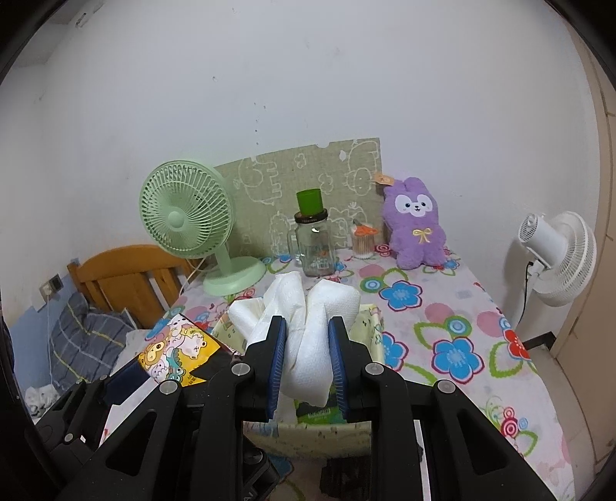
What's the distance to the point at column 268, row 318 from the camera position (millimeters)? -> 126 mm
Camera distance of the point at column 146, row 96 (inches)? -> 18.1 in
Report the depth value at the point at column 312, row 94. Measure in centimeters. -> 46.4 cm
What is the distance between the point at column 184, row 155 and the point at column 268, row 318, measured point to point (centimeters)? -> 63.4 cm
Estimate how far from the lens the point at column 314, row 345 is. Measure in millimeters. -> 107 mm
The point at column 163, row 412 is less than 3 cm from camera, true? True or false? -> False
